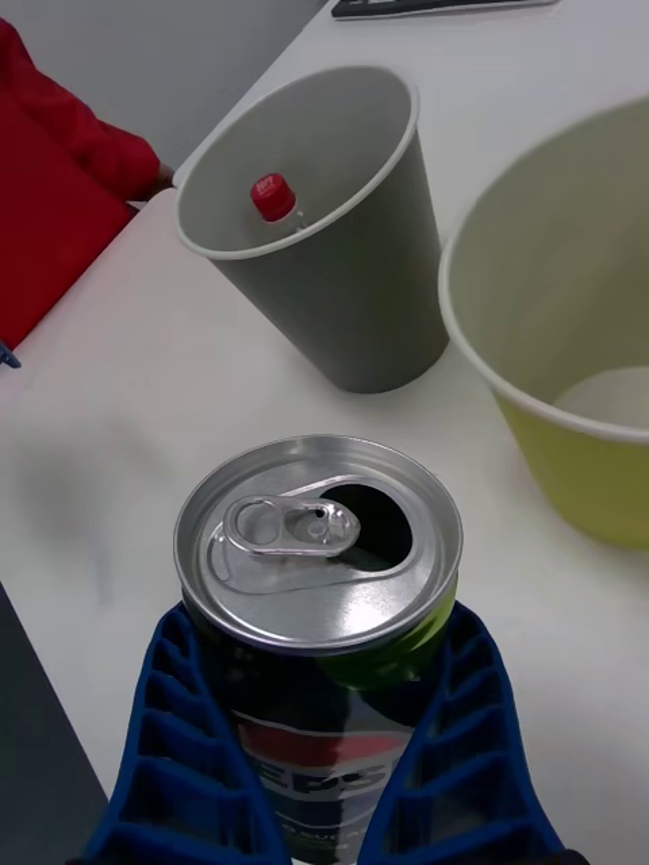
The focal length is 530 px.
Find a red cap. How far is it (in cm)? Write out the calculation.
Pixel: (272, 196)
Edge pixels: (261, 177), (284, 217)
Span in the image = √((284 − 261)² + (217 − 177)²) = 46 px
Physical span ≈ 3.6 cm
Distance = focal length × physical span ÷ span in the image = 530 × 3.6 ÷ 46 = 41.5 cm
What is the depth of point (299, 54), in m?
0.979
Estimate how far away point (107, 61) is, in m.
1.194
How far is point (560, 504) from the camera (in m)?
0.381
